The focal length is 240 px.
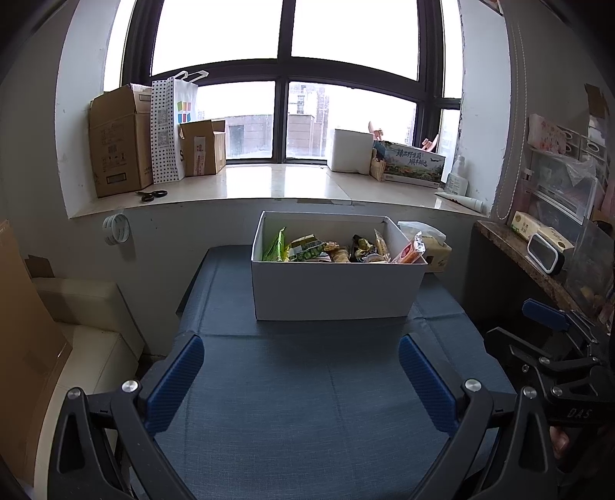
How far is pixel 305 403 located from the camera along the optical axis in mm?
275

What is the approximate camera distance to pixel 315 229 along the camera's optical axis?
527 millimetres

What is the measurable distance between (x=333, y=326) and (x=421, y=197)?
1.868 feet

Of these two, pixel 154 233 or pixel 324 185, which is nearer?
pixel 154 233

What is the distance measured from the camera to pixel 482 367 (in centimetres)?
30.4

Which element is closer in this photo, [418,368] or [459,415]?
[459,415]

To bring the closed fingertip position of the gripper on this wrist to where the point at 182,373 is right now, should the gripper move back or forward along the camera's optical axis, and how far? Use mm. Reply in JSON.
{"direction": "back", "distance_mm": 47}

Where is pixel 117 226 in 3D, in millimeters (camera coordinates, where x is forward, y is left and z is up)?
(488, 503, 109)

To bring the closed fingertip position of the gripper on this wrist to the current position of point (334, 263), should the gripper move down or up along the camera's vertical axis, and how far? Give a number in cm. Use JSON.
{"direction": "up", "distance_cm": 3.9}

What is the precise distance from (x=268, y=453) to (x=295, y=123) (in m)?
1.15

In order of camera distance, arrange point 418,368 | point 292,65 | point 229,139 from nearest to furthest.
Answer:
1. point 418,368
2. point 292,65
3. point 229,139

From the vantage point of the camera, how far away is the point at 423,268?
35.8 centimetres

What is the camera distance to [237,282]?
0.48 metres

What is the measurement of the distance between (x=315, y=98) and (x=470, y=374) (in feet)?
3.76

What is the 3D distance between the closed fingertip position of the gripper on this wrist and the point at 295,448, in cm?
20.3

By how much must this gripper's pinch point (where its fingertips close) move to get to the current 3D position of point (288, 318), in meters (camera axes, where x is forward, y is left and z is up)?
(0.269, 0.024, -0.055)

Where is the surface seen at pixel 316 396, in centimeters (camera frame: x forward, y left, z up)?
(28.5, -1.8, -17.5)

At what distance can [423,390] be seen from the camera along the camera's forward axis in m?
0.08

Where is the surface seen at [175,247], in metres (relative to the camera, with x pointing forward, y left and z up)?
(0.592, 0.357, 0.053)

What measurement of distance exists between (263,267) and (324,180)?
51.6 centimetres

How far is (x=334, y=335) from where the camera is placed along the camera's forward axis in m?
0.38

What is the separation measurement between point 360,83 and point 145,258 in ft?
3.67

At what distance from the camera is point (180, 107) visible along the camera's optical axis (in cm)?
64.0

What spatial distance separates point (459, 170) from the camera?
73.0 centimetres

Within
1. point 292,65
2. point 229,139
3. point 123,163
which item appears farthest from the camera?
point 229,139

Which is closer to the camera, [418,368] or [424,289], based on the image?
[418,368]

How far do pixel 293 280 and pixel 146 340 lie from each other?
83.0cm
